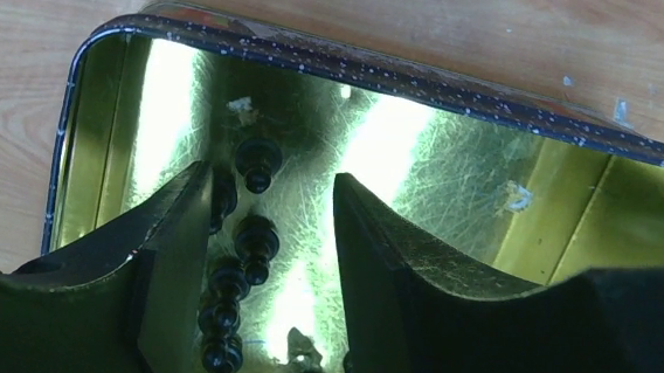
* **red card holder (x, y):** not in frame
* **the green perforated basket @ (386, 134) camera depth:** not in the image
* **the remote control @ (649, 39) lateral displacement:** not in frame
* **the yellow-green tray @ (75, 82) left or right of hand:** left
